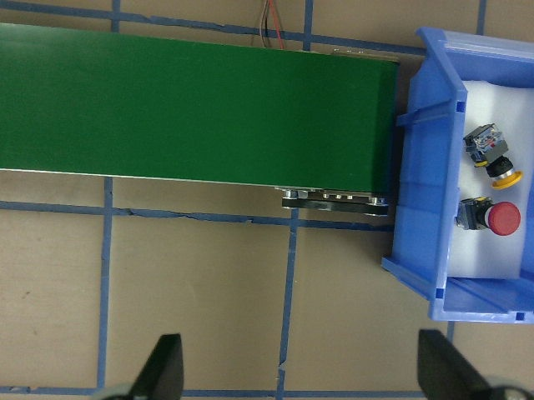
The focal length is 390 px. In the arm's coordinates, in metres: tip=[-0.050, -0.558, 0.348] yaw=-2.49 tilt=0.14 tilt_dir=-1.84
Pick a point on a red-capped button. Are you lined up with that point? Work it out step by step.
Red-capped button: pixel (505, 216)
Going straight down, the gripper lands at: (248, 237)
Gap right in the picture ≈ 0.283 m
Gap up in the picture ≈ 0.026 m
Picture right, in the arm's axes = (cos(yaw), sin(yaw)) = (cos(-2.49), sin(-2.49)) = (-0.795, -0.606)
Picture up, in the arm's axes = (-sin(yaw), cos(yaw)) = (0.606, -0.795)
Move = gap right * picture right + gap up * picture up = 0.283 * (-0.795, -0.606) + 0.026 * (0.606, -0.795) = (-0.209, -0.192) m
Goal = tip + move = (-0.050, -0.558) + (-0.209, -0.192) = (-0.259, -0.750) m
Distance to move = sqrt((-0.209)^2 + (-0.192)^2) = 0.284 m
Lined up (within 0.02 m)? 0.284 >= 0.02, so no
